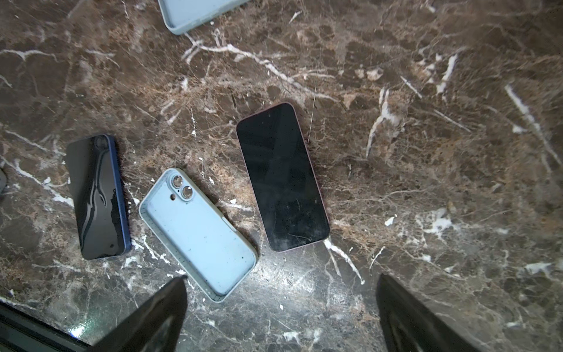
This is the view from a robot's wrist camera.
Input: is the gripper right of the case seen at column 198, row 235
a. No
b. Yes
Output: b
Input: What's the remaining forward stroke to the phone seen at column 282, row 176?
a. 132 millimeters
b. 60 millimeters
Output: a
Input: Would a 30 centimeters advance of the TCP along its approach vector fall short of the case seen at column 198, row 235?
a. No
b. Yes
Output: a
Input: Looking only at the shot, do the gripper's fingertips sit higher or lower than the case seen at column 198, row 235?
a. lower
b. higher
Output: a
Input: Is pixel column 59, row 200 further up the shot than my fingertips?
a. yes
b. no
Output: a
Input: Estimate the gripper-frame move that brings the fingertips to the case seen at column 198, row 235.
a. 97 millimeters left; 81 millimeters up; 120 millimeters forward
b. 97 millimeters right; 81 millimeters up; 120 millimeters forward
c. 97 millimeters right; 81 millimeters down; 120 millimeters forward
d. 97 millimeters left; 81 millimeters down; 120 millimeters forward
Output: d
